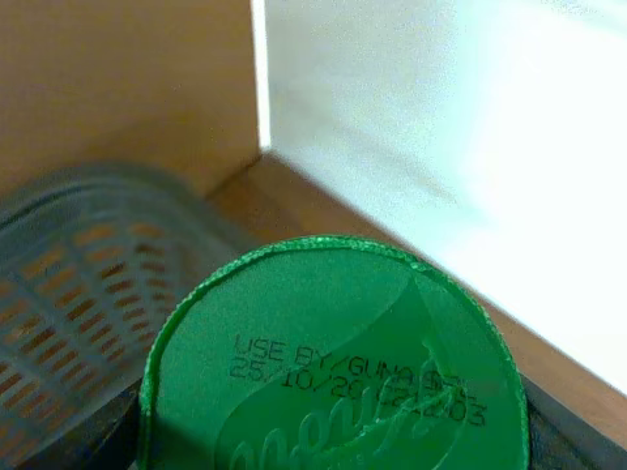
The spot at column 546, row 149 lies at roughly 16.1 inches from the camera.
The spot at column 406, row 329 lies at roughly 2.9 inches from the camera.
The spot at column 605, row 406 lies at roughly 20.2 inches from the camera.
The spot at column 619, row 341 lies at roughly 19.2 inches from the camera.
The spot at column 517, row 64 lies at roughly 15.0 inches from the camera.
The spot at column 73, row 340 lies at roughly 14.2 inches from the camera.
Taking depth into account, the spot at column 73, row 340 and the spot at column 406, row 329 are 14.4 inches apart.
The actual distance between the spot at column 619, row 341 and the spot at column 517, row 64 is close to 13.9 inches.
